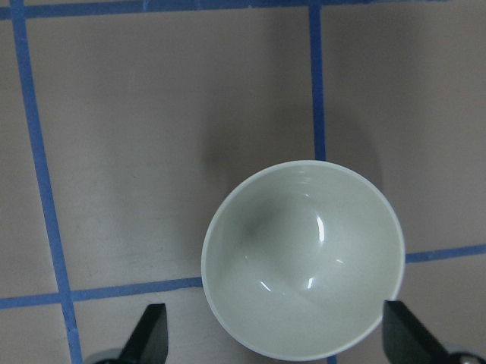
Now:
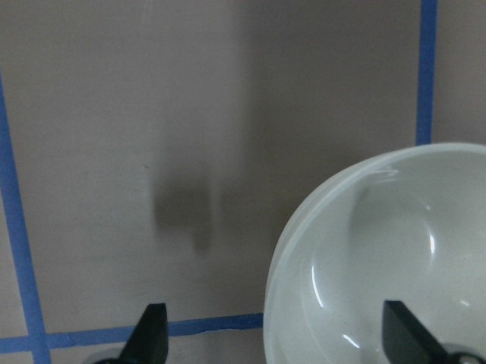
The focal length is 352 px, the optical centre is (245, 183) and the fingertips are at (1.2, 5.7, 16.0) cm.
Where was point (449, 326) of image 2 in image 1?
[330, 277]
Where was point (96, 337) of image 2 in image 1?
[103, 293]
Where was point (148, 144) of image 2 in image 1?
[135, 161]
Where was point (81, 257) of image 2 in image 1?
[93, 238]
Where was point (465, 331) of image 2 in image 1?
[339, 279]
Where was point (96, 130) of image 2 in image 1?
[101, 154]
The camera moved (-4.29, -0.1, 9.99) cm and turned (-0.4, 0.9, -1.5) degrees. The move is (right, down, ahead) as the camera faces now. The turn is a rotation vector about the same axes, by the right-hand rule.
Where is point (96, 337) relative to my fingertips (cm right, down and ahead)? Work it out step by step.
In image 1: (103, 293)
Lens distortion: small
With the camera's turn undone = (103, 293) rotated by (0.4, -0.9, 1.5) degrees = (94, 287)
Parallax in y = 287 - 337 = -50 px
Pixels from centre = 287 - 183 = 104 px
Depth = (focal length * move down - pixels from centre * move ahead) / parallax = (352 * (-0.1) - 104 * 9.99) / (-50) = (-35.2 - 1038.96) / (-50) = -1074.16 / (-50) = 21.5 cm
Right of the camera = (x - centre x) * depth / focal length = (96 - 245) * 21.5 / 352 = -9.1 cm
Down from the camera = (y - centre y) * depth / focal length = (337 - 183) * 21.5 / 352 = 9.4 cm
From the fingertips = (right, down, depth) - fingertips = (-9.1, 9.4, 21.5) - (1.2, 5.7, 16.0) = (-10.3, 3.7, 5.5) cm
Between the fingers? no
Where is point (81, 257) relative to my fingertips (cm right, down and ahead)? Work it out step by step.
In image 1: (93, 238)
Lens distortion: small
With the camera's turn undone = (93, 238) rotated by (0.4, -0.9, 1.5) degrees = (85, 232)
Parallax in y = 232 - 257 = -25 px
Pixels from centre = 232 - 183 = 49 px
Depth = (focal length * move down - pixels from centre * move ahead) / parallax = (352 * (-0.1) - 49 * 9.99) / (-25) = (-35.2 - 489.51) / (-25) = -524.71 / (-25) = 21.0 cm
Right of the camera = (x - centre x) * depth / focal length = (81 - 245) * 21.0 / 352 = -9.8 cm
Down from the camera = (y - centre y) * depth / focal length = (257 - 183) * 21.0 / 352 = 4.4 cm
From the fingertips = (right, down, depth) - fingertips = (-9.8, 4.4, 21.0) - (1.2, 5.7, 16.0) = (-11.0, -1.3, 5.0) cm
Between the fingers? no
